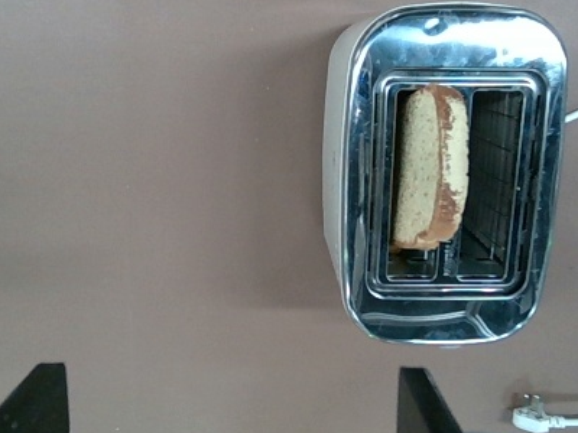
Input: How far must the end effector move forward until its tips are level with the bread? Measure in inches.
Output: ~7.3 inches.
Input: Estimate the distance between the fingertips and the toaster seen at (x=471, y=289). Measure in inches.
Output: ~11.6 inches.
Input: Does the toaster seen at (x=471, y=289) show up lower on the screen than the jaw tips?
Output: No.
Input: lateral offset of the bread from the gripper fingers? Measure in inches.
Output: Right by 4.3 inches.
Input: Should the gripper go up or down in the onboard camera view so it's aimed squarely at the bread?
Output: Up.
